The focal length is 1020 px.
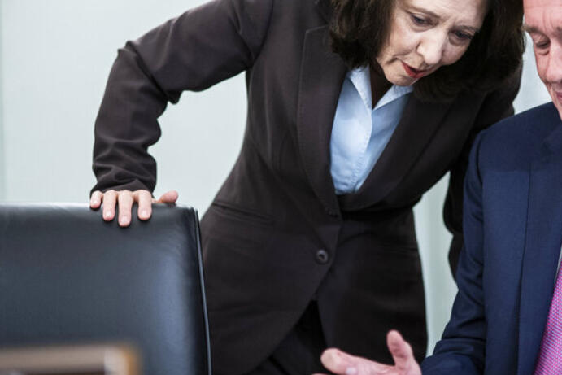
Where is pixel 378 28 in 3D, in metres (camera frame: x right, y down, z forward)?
(0.17, -0.28, 1.80)

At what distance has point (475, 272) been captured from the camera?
5.64ft

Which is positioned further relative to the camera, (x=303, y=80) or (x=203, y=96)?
(x=203, y=96)

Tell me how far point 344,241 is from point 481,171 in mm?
374

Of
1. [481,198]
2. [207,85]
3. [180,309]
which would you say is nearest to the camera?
[180,309]

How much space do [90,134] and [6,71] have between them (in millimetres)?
357

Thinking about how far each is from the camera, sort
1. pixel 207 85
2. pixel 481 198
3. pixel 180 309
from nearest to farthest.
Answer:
pixel 180 309
pixel 481 198
pixel 207 85

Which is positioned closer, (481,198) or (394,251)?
(481,198)

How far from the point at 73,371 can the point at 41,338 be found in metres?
0.78

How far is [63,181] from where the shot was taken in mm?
3637

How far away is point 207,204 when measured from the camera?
147 inches

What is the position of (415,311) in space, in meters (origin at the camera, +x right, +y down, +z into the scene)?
(0.28, 0.26, 2.14)

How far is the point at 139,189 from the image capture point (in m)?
1.76

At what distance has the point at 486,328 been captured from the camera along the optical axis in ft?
5.54

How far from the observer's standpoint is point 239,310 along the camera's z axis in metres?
2.04

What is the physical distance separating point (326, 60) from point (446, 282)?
173cm

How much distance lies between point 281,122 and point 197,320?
646mm

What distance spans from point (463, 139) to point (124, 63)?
680mm

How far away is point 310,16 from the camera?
1986 millimetres

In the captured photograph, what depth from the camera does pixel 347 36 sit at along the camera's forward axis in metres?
1.86

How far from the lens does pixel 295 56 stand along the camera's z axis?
1.97 metres

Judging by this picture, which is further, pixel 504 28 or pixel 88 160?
pixel 88 160

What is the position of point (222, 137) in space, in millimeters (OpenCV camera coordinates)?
(-209, -179, 3685)
